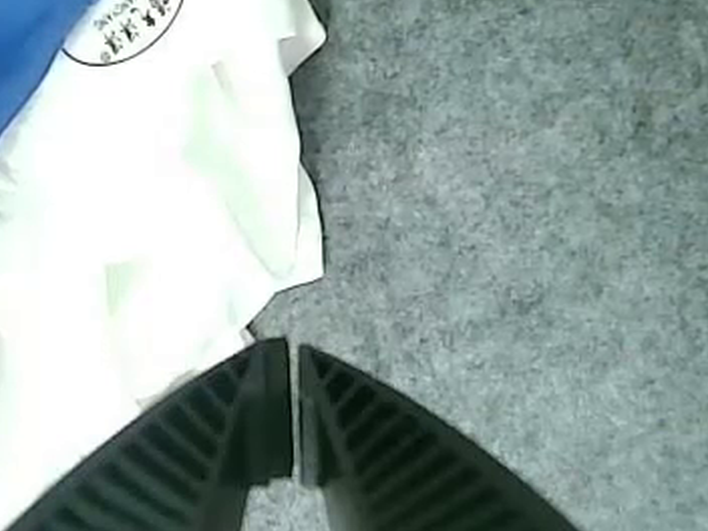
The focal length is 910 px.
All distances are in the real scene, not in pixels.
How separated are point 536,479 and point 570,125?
98mm

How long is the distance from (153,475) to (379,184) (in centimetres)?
13.0

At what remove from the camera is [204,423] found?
0.11m

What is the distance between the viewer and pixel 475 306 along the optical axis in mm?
235

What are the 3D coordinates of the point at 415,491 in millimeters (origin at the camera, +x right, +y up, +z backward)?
(7, -25, -104)

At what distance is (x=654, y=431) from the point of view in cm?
24.7

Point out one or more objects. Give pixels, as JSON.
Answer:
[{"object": "white shirt", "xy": [165, 232]}]

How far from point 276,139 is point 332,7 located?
0.04m

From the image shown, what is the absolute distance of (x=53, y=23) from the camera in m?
0.18

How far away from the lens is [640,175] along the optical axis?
0.724 ft

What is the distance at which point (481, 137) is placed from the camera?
0.716 ft

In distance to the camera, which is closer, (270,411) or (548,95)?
(270,411)

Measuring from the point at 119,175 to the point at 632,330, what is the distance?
133 millimetres

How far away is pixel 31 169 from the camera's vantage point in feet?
0.63

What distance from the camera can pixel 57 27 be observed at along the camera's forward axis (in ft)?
0.59

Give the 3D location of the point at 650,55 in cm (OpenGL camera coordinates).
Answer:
(6.8, 4.8, -21.0)
